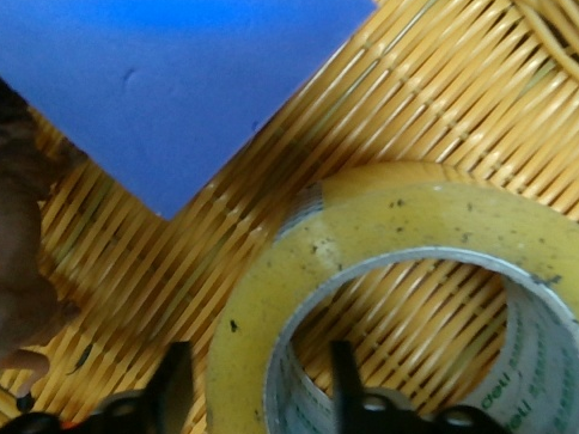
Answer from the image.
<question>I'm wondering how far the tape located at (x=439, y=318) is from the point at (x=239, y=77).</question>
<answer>Roughly 0.110 metres.</answer>
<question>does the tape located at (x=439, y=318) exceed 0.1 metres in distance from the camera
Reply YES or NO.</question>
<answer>YES.</answer>
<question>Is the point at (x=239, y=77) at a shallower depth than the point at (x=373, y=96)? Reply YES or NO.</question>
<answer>YES.</answer>
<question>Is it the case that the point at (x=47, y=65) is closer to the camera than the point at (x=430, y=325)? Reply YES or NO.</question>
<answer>YES.</answer>
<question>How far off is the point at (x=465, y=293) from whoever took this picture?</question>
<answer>Roughly 0.155 metres.</answer>
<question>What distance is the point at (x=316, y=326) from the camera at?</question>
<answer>Roughly 0.161 metres.</answer>
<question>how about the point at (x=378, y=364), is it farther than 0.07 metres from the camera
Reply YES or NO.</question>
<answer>YES.</answer>
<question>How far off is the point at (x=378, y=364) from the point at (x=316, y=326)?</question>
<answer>Roughly 0.026 metres.</answer>
